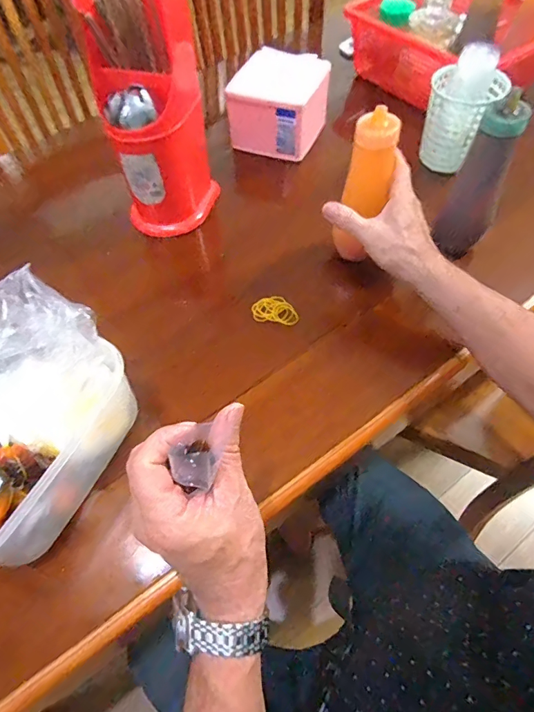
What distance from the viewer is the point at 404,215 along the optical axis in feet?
1.582

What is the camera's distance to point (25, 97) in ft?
2.848

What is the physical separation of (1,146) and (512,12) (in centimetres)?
93.3

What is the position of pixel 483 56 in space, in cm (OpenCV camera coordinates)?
(27.1, -37.3, 58.7)

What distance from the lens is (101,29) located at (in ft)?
1.644

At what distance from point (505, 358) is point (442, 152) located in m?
0.377

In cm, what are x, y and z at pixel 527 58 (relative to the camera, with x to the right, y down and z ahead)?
(41.1, -46.6, 74.0)

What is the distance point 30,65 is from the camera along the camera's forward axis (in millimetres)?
845

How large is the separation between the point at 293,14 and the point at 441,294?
2.686 ft

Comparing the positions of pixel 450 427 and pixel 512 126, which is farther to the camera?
pixel 450 427

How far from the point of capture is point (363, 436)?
477mm

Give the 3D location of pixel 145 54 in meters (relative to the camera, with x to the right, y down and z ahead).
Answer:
(-0.141, -0.344, 0.522)

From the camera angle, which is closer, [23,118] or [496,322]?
[496,322]

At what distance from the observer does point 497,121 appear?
18.56 inches

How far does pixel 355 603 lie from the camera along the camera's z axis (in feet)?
1.325

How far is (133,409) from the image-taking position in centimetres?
46.9

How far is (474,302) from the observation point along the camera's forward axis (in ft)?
1.456

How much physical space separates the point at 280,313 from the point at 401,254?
0.157 metres

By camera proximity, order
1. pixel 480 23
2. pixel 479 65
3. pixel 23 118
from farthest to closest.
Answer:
pixel 23 118 → pixel 480 23 → pixel 479 65

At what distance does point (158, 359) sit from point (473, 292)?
75.9 cm

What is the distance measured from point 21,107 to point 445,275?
0.880 m

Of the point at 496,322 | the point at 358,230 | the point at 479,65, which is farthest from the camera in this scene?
the point at 479,65

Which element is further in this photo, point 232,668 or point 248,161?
point 248,161
